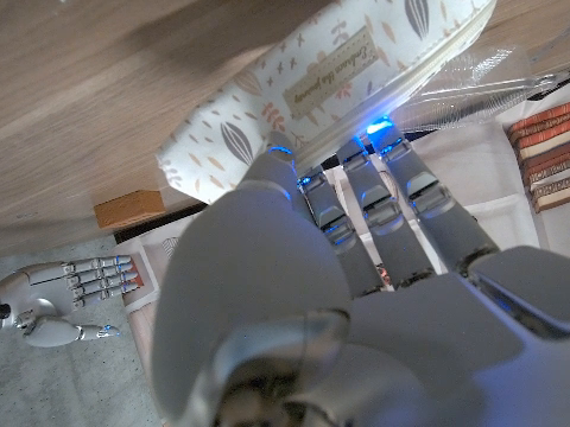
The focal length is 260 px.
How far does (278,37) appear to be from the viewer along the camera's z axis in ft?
0.583

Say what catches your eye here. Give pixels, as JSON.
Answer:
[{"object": "bag", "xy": [317, 71]}]

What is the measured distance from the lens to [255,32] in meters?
0.169

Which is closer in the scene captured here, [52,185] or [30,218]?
[52,185]

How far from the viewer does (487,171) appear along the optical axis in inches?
21.90

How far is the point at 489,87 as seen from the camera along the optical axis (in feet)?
0.806

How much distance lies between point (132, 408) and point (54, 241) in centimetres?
65.2

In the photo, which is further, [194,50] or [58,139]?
[58,139]

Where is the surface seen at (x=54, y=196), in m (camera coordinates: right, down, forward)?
(-0.307, -0.020, 0.380)

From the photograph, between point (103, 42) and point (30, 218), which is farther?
point (30, 218)

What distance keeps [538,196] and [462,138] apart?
0.207 metres

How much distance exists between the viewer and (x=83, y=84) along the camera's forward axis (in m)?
0.177

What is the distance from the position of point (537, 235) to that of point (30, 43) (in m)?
0.791

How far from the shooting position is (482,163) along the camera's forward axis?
1.833ft

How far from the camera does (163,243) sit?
893 millimetres

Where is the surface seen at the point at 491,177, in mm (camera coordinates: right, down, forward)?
(459, -74, 554)

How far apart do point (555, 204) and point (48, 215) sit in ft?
3.270

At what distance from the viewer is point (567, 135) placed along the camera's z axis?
0.529 meters
